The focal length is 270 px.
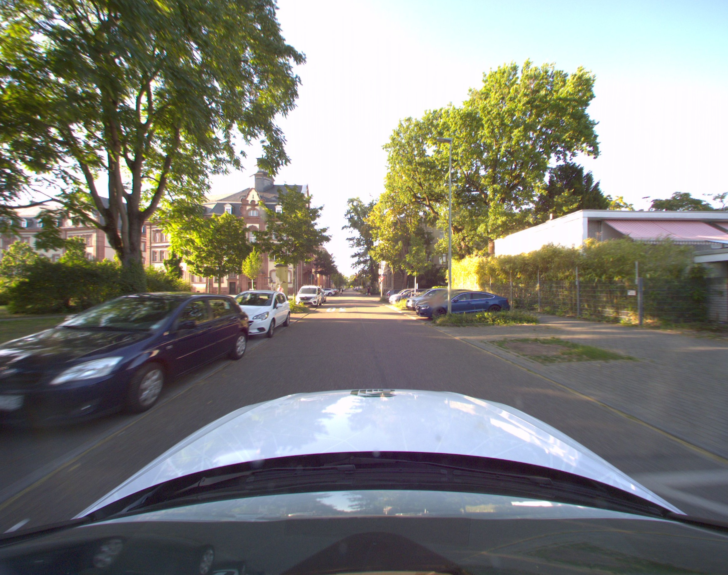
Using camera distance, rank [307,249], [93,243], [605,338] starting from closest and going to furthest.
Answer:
[605,338]
[307,249]
[93,243]

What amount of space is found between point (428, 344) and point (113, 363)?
20.9 feet

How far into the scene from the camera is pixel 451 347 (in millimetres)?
7271

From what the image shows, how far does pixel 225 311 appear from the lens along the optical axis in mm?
6053

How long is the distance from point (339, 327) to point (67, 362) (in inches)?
321

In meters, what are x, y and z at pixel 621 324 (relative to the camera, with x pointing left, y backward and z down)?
(-9.32, -10.04, 1.41)

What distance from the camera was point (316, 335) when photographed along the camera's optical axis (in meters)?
9.17

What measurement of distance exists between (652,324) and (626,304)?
3.24 feet

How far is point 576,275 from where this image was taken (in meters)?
12.6

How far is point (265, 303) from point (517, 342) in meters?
7.92

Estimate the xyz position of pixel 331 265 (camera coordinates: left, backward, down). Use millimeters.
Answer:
(8184, -59869, -4383)

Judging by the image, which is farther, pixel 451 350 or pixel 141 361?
pixel 451 350

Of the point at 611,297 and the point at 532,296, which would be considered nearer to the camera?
the point at 611,297

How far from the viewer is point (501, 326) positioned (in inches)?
410

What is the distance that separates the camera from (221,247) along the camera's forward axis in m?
31.8

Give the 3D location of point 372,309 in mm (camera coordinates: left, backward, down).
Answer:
(-232, -20102, 1729)

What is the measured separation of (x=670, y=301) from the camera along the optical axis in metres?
10.0

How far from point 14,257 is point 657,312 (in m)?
81.1

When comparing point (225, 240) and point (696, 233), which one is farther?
point (225, 240)

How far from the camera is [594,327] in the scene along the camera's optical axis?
9.68 meters

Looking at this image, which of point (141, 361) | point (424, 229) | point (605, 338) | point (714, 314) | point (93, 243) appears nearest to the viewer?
point (141, 361)

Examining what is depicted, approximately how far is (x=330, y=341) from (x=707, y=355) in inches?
340

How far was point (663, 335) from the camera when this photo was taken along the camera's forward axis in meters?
8.10
